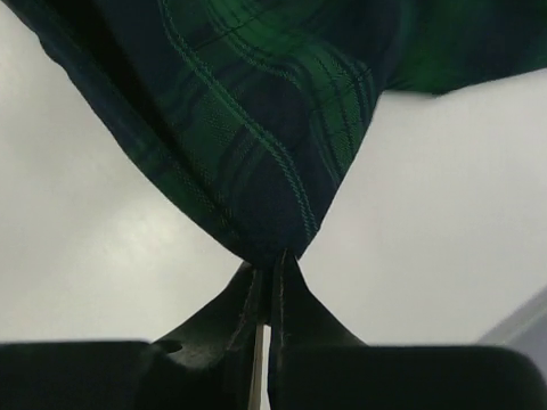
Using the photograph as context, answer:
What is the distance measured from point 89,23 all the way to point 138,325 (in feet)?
0.616

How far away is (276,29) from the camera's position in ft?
0.862

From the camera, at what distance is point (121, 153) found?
0.883 feet

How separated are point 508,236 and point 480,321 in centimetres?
7.9

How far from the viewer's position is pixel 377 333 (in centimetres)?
34.6

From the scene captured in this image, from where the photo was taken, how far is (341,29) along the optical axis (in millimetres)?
267

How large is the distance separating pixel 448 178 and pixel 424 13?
0.116 m

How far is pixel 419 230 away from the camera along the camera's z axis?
33.1cm

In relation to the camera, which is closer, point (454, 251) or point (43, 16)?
point (43, 16)

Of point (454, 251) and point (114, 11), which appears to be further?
point (454, 251)

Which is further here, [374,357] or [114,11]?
[114,11]

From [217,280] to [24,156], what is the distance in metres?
0.140

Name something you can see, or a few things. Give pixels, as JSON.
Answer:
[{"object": "skirt", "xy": [263, 97]}]

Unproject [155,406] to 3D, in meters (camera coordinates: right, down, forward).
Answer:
(-0.010, 0.017, 0.037)

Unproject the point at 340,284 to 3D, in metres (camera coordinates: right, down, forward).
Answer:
(0.049, 0.057, 0.327)

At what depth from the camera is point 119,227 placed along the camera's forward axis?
0.281 meters

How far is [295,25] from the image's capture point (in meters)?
0.266

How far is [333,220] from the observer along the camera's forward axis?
1.024 feet
